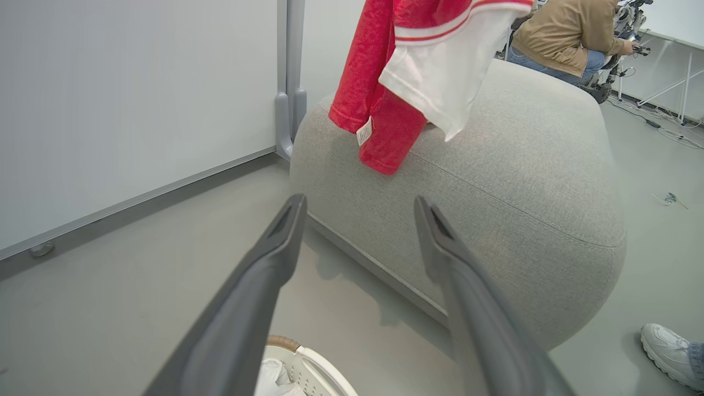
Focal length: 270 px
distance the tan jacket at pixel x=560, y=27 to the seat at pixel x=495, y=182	221.3 centimetres
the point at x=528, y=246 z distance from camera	33.2 centimetres
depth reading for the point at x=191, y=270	53.1 centimetres
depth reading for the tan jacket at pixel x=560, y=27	178.9 centimetres
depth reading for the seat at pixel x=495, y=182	35.8 centimetres
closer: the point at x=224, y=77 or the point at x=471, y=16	The point at x=471, y=16
